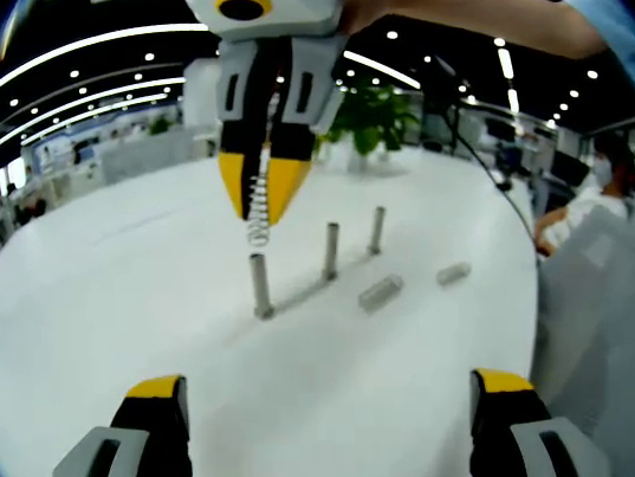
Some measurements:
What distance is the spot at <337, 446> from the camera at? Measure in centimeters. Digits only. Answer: 10.6
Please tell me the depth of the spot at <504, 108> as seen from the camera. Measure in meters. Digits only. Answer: 3.773
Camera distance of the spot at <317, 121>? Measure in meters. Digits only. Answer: 0.133
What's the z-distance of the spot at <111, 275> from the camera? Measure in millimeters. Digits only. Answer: 240
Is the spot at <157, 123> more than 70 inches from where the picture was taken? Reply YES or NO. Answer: YES.
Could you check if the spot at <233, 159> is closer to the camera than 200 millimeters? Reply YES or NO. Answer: YES.
